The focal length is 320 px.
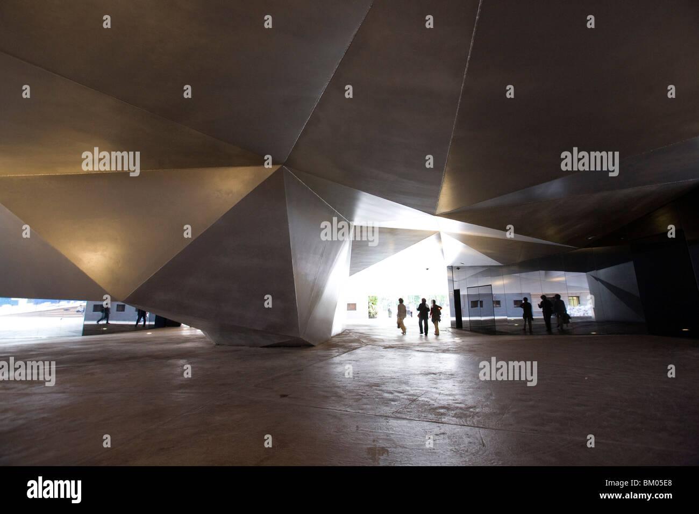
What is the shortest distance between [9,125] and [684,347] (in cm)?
1940

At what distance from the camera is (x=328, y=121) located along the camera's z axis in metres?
6.75

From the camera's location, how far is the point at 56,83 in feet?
18.0

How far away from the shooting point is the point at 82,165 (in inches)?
334

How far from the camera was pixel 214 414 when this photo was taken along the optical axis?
15.9ft

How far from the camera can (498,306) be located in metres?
21.9

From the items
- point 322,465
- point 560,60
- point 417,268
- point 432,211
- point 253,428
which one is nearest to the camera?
point 322,465

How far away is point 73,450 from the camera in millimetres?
3621

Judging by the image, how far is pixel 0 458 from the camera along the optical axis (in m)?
3.45

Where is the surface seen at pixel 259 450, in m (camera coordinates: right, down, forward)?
(-0.98, 2.12, 3.53)

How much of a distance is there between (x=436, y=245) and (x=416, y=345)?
891cm

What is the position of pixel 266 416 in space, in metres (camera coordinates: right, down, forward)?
(-1.20, 2.33, 4.71)

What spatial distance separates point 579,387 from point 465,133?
18.1 feet

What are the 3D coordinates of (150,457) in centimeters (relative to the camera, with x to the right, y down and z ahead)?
(-209, 212, 341)

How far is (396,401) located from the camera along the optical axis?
5441 mm

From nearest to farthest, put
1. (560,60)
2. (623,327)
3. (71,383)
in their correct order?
1. (560,60)
2. (71,383)
3. (623,327)

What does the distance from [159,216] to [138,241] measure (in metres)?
1.04

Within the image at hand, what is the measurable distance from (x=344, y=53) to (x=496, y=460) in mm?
5776

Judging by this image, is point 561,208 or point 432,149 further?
point 561,208

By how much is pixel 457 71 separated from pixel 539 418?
5.46 m

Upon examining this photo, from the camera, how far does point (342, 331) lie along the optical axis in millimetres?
21172

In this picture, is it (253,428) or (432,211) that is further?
(432,211)
